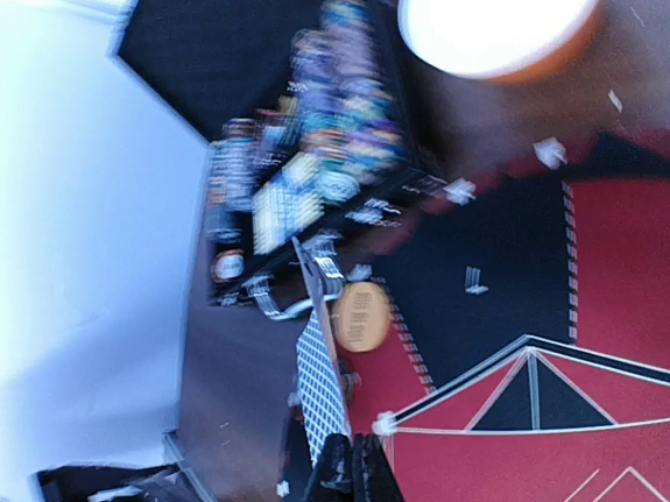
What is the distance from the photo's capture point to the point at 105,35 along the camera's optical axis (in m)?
0.545

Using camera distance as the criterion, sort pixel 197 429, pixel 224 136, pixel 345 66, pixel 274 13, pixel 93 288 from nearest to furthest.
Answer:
pixel 345 66 < pixel 274 13 < pixel 224 136 < pixel 197 429 < pixel 93 288

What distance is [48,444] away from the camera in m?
0.510

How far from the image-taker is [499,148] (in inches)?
8.10

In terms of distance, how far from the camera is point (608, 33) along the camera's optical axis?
15.2 cm

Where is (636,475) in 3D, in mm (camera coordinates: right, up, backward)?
(129, -99, -117)

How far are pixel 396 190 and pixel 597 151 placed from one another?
0.114 meters

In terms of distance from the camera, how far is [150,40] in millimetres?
408

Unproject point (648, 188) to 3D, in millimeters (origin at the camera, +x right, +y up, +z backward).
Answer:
(138, 27, -135)

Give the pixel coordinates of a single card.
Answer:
[318, 369]

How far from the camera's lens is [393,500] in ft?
0.208

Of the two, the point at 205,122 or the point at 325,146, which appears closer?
the point at 325,146

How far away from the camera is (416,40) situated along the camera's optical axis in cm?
19.1

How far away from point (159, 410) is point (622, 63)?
2.567 ft

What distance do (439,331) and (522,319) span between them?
0.053m

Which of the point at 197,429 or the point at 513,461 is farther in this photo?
the point at 197,429

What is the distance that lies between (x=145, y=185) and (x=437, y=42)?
0.573m

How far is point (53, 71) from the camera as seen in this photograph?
1.633 feet
